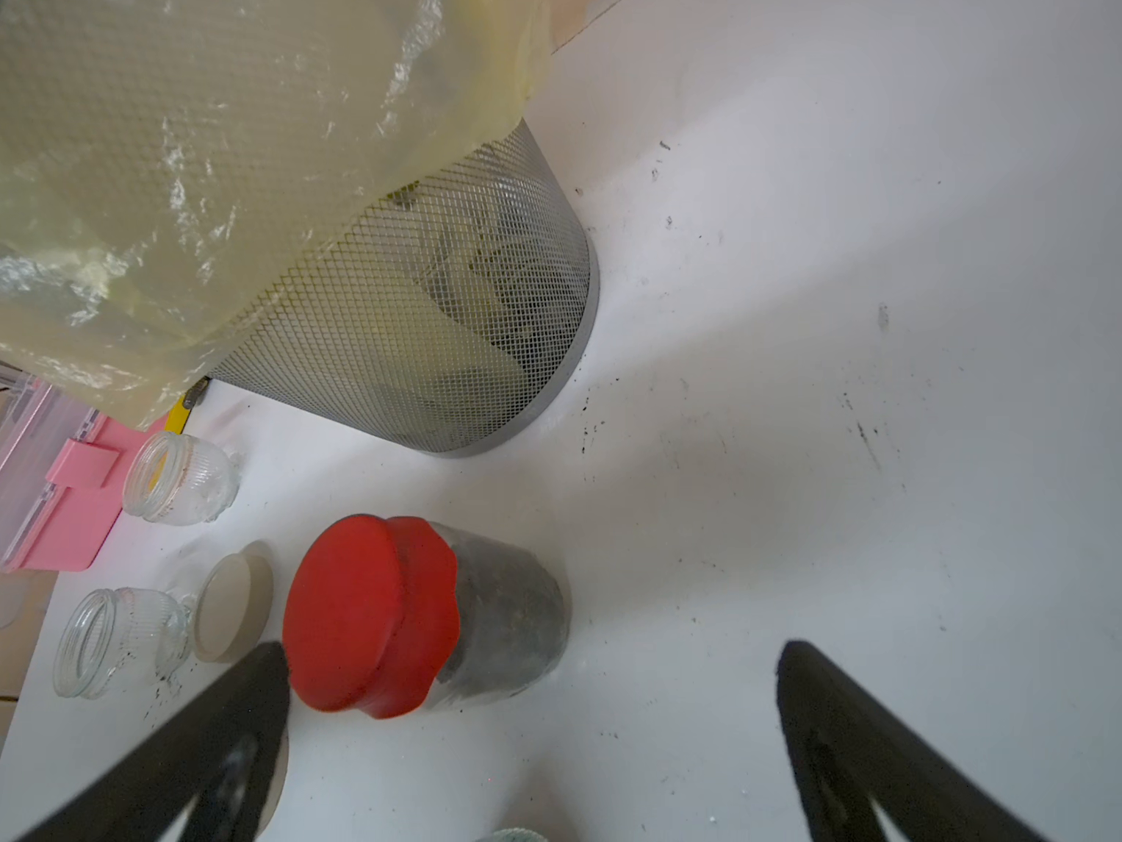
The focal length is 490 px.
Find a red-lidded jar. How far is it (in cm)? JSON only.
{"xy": [421, 616], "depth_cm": 18.1}
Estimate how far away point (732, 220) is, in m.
0.30
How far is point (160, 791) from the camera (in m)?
0.07
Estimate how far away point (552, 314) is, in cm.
30.2
